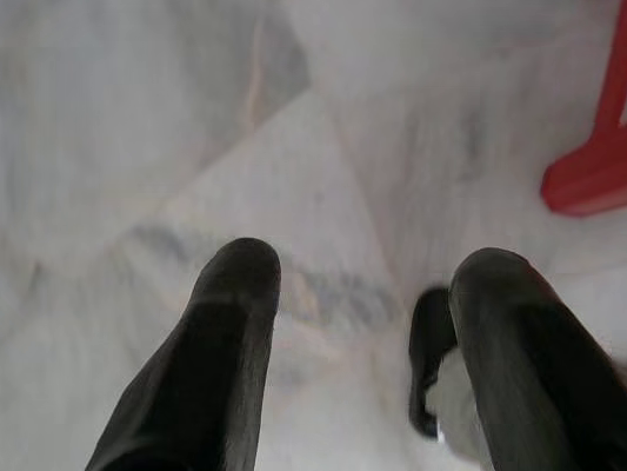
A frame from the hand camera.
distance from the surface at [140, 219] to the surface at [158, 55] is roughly 22.7cm
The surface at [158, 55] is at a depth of 67.9cm.
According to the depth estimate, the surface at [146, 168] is 67.1cm from the camera.
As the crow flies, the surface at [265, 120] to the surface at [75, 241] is 31.3cm.
